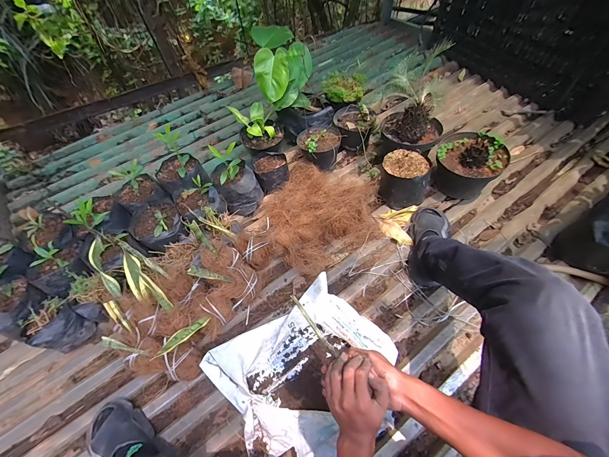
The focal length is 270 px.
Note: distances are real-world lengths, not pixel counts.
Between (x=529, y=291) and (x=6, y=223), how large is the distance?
1.712m

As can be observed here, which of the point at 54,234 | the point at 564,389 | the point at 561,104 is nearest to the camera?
the point at 564,389

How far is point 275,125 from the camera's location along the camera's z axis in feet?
3.546

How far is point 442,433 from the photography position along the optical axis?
14.95 inches

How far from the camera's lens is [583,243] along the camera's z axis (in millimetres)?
718

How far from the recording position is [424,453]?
1.952 ft

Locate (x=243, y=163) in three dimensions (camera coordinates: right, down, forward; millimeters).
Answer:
(-217, -232, 964)

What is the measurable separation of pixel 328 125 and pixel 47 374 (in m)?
1.219

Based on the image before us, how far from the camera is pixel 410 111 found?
0.938 metres

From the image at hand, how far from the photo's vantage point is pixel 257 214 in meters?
1.017

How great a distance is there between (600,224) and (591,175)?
491 millimetres

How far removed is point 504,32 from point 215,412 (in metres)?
1.822

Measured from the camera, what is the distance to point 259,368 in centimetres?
71.7

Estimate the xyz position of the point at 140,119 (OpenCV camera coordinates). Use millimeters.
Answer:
(-865, -575, 1416)

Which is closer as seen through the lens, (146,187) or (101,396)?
(101,396)

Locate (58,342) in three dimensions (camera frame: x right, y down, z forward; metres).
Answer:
(-0.674, 0.311, 0.738)

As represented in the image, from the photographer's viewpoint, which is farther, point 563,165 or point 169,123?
point 169,123

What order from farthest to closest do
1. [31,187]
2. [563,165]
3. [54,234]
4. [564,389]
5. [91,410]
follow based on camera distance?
[31,187] → [563,165] → [54,234] → [91,410] → [564,389]

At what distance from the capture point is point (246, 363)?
698mm

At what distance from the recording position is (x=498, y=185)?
100.8 centimetres

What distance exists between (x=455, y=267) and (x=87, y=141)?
5.443ft

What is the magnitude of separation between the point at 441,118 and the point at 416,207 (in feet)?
2.331

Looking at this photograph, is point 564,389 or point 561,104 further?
point 561,104
